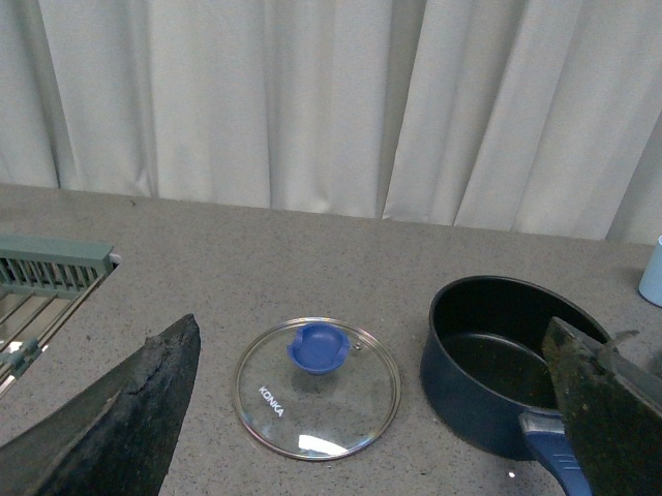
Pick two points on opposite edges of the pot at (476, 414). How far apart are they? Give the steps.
Real span ≈ 17.8 cm
Edge pixels: (502, 455), (523, 281)
Apparent span = √((523 − 502)² + (455 − 281)²) = 175 px
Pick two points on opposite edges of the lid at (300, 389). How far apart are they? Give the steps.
Real span ≈ 16.9 cm
Edge pixels: (232, 389), (400, 389)
Apparent span = 400 − 232 = 168 px
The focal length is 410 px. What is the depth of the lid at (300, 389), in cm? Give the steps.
Depth = focal length × real span / apparent span = 410 × 16.9 / 168 = 41.2 cm
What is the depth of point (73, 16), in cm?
57.9
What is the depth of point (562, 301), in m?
0.42
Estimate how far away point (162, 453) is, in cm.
8.2
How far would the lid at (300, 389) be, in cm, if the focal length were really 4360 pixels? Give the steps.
Depth = focal length × real span / apparent span = 4360 × 16.9 / 168 = 438.6 cm
